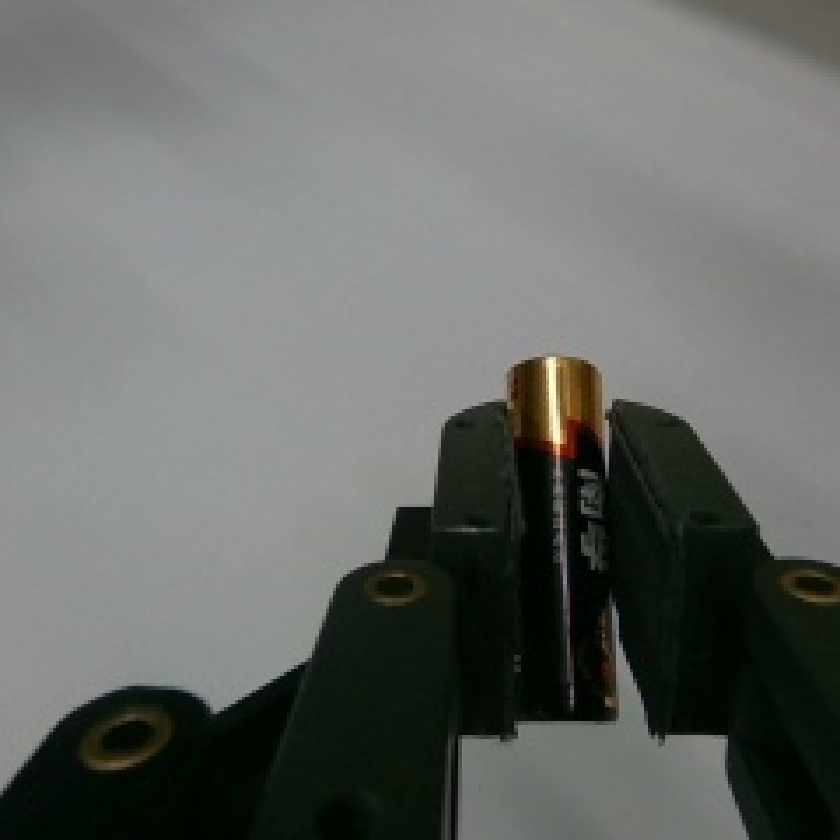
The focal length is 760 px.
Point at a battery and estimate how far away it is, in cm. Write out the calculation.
Position in the image: (554, 411)
Opposite edges: (554, 358), (568, 718)
Apparent size = √((568 − 554)² + (718 − 358)²) = 360 px
Physical size ≈ 4.7 cm
Depth = focal length × physical size ÷ apparent size = 760 × 4.7 ÷ 360 = 9.9 cm
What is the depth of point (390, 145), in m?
0.241
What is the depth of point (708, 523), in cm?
7.6
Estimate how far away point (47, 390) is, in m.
0.203
